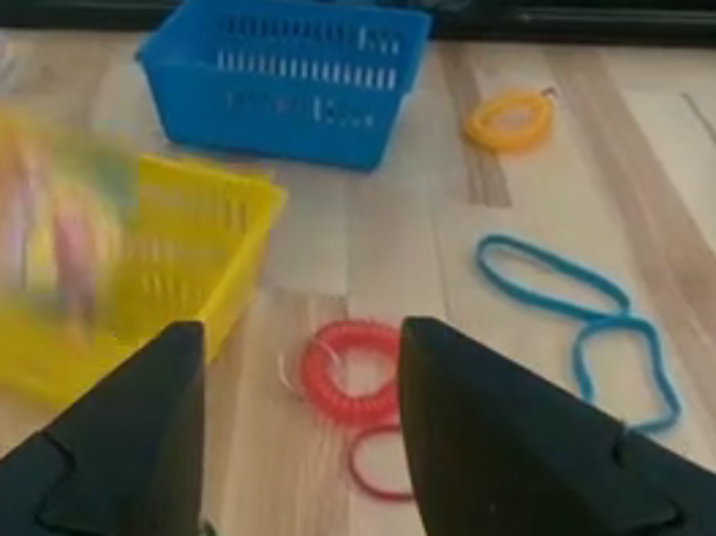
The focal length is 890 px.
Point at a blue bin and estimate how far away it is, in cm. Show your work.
Pixel: (246, 74)
Edges: (139, 55), (403, 92)
Span in pixels = sqrt((403 - 139)^2 + (92 - 55)^2) = 267 px
Physical span: about 15.0 cm
Depth = focal length * physical span / span in pixels = 890 * 15.0 / 267 = 50.0 cm
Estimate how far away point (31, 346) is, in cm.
32.2
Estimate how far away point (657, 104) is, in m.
0.554
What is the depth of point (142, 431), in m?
0.074
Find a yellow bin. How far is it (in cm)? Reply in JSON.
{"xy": [205, 219], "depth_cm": 38.4}
